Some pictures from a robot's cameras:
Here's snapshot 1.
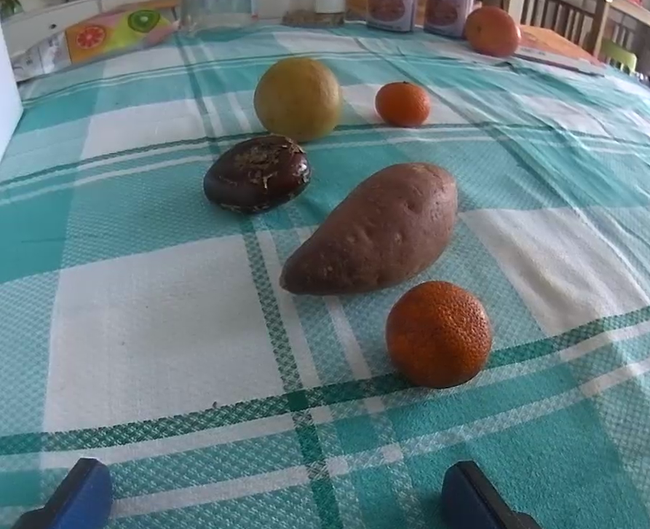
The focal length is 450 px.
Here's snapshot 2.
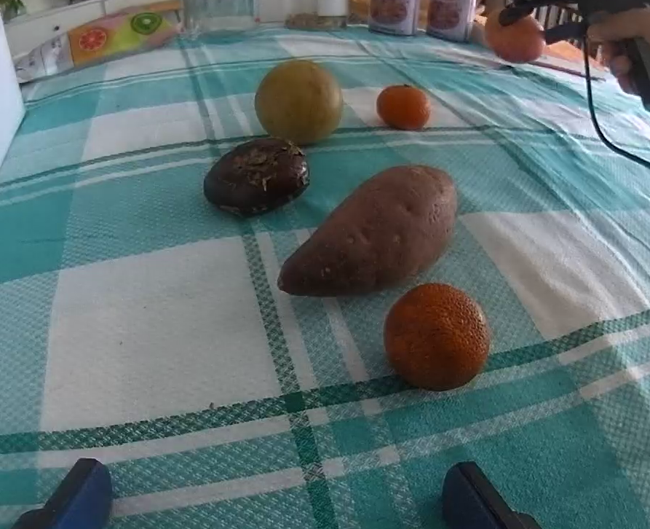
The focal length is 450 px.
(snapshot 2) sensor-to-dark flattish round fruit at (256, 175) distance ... 18.2 cm.
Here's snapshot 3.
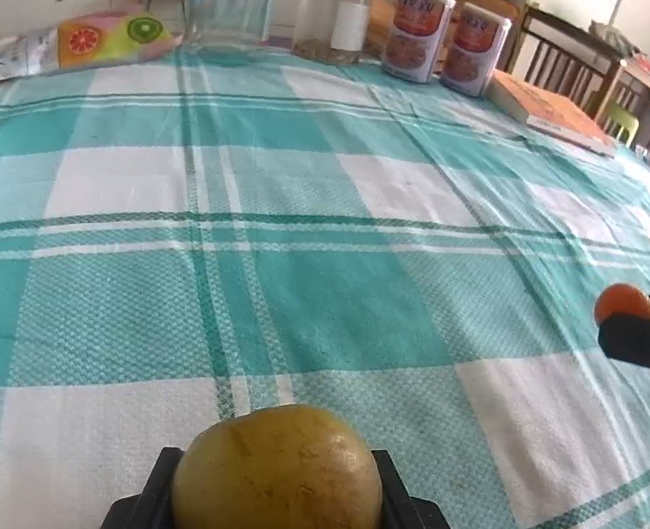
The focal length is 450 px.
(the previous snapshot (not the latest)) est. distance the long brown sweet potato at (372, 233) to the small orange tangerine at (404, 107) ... 16.1 cm.
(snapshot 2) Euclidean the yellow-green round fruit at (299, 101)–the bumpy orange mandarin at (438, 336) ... 15.7 cm.
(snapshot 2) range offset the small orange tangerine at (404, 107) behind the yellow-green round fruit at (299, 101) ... 4.1 cm.
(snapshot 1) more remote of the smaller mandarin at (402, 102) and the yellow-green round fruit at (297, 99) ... The smaller mandarin.
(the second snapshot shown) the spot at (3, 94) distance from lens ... 25.0 cm.
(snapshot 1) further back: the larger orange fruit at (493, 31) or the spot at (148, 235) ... The larger orange fruit at (493, 31).
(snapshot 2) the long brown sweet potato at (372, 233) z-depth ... 14.1 cm.
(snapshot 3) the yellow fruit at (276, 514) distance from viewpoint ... 7.7 cm.
